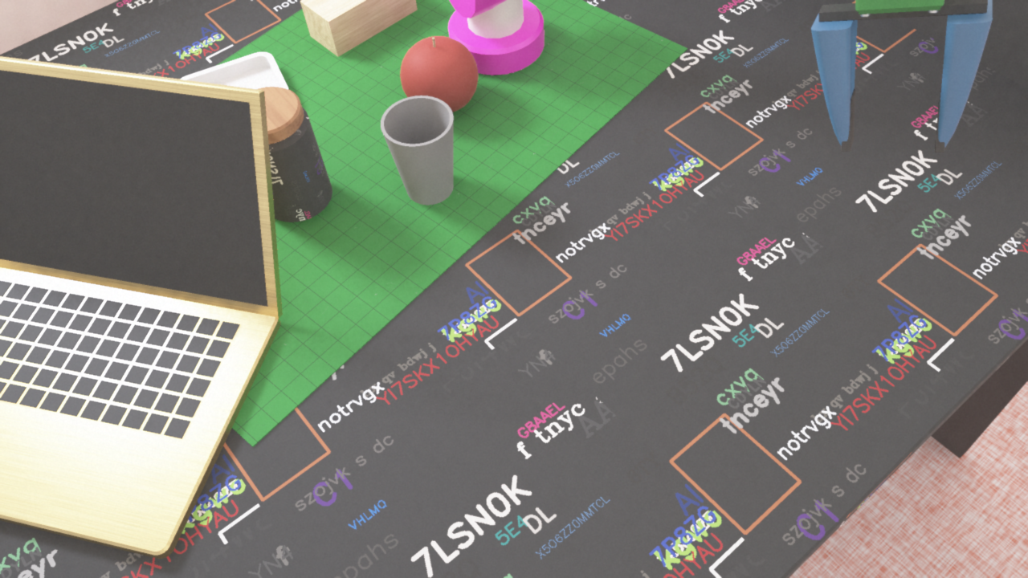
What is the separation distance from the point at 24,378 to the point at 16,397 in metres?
0.018

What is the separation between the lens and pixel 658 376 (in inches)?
27.51

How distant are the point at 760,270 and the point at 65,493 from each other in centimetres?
59.9

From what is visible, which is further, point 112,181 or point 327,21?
point 327,21

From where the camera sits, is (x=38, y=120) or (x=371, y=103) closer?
(x=38, y=120)

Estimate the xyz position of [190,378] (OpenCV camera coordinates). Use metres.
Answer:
(-0.269, 0.074, 0.707)

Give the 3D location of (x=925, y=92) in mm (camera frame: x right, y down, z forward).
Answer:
(424, -202, 877)

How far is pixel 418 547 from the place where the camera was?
0.626m

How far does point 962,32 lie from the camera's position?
0.451 metres

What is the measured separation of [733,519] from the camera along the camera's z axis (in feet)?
2.051

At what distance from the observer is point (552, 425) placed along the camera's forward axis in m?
0.678

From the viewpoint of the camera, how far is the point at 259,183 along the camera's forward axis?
682mm

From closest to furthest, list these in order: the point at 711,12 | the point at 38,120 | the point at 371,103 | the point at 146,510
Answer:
the point at 146,510, the point at 38,120, the point at 371,103, the point at 711,12

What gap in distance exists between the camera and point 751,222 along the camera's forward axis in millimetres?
789

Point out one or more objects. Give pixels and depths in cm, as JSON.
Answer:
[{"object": "cup", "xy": [426, 159], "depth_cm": 76.2}]

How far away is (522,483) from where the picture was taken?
0.651 metres

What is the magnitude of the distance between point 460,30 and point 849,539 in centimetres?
88.6

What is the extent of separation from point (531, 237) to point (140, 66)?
0.521 meters
